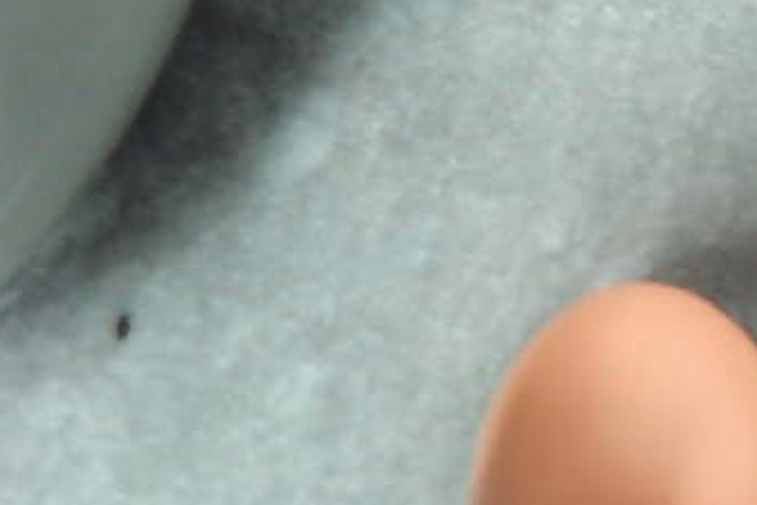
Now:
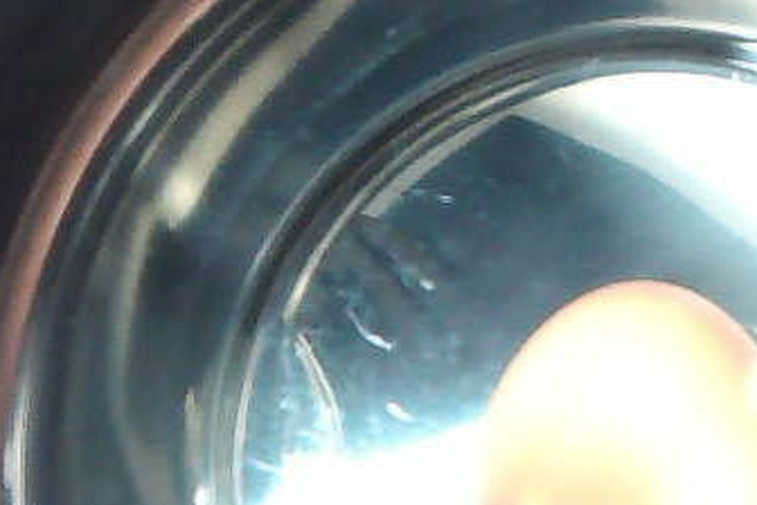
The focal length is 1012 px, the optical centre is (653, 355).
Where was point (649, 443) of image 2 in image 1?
moved
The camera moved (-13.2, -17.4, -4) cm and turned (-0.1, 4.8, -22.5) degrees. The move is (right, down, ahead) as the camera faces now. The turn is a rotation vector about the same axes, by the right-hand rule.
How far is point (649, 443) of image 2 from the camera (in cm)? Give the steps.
Same point in image 1: it moved, so can't triangulate
Depth ≈ 10.9 cm
